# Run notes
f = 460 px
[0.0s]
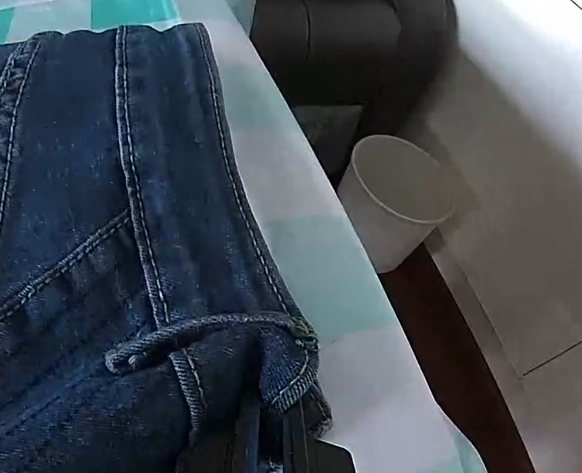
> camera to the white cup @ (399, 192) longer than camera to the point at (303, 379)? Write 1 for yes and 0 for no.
1
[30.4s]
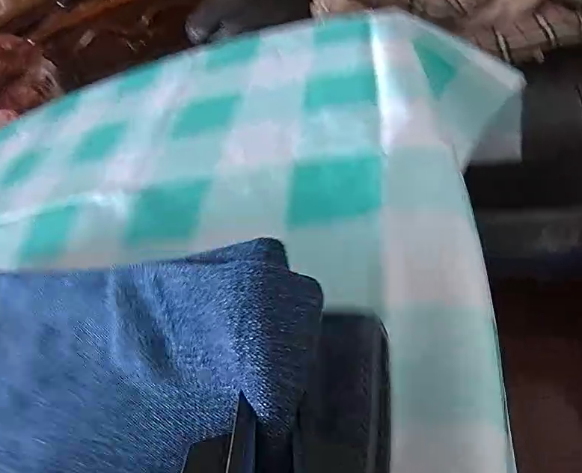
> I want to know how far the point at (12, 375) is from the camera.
approximately 17.6 cm
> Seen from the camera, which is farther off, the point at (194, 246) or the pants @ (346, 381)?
the point at (194, 246)
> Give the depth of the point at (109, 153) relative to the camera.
approximately 37.4 cm
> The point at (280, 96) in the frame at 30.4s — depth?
approximately 35.3 cm
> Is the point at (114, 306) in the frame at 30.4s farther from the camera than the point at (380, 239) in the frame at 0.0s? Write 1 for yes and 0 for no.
0
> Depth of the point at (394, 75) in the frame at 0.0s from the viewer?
approximately 82.3 cm
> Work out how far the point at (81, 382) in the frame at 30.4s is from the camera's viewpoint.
approximately 15.9 cm
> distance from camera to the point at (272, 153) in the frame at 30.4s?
approximately 30.5 cm
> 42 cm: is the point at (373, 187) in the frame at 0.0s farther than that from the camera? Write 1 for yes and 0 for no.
1
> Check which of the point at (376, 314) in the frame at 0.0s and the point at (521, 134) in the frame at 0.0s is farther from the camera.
the point at (521, 134) in the frame at 0.0s
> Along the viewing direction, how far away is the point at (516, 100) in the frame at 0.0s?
approximately 75.9 cm
